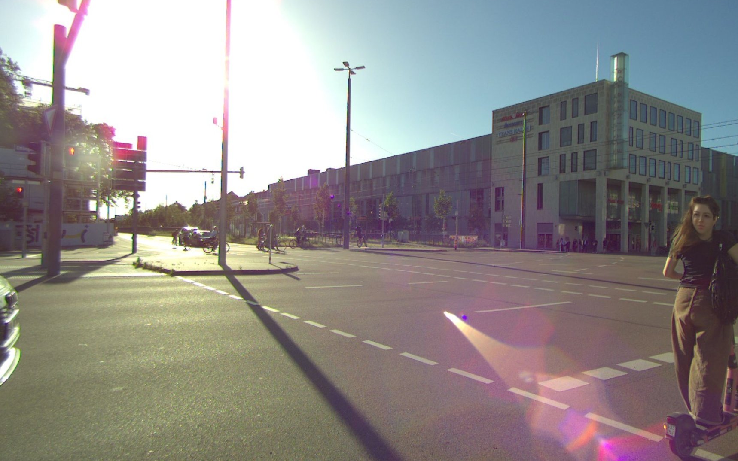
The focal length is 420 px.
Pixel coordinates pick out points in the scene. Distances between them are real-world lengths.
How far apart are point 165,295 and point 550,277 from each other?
35.2 feet

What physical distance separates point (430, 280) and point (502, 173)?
191ft

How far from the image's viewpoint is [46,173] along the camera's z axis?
35.1 feet

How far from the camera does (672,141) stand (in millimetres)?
63364

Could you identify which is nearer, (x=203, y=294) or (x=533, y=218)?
(x=203, y=294)

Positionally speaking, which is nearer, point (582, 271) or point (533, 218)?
point (582, 271)

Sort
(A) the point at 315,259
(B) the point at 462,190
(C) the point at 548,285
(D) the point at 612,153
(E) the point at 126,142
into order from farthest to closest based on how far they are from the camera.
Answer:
(B) the point at 462,190, (D) the point at 612,153, (E) the point at 126,142, (A) the point at 315,259, (C) the point at 548,285

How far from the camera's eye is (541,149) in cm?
6032

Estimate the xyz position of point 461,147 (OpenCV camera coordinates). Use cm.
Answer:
(1598, -1393, 7316)

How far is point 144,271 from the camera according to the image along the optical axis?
11.3 meters

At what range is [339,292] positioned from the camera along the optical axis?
9054 mm

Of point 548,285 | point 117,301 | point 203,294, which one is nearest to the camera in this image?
point 117,301

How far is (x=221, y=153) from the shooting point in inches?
556

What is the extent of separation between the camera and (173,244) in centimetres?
3468

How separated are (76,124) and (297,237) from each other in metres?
40.2

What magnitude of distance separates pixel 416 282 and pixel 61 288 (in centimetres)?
783

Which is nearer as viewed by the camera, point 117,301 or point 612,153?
point 117,301

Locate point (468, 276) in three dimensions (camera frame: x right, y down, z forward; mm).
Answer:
(2972, 1327, 12714)

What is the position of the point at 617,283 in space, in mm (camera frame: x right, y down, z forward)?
(6870, 1415, 11766)

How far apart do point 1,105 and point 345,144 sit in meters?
38.0

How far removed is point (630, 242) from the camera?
6796 cm

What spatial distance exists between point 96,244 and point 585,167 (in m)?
55.3

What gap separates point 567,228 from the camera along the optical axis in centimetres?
5999
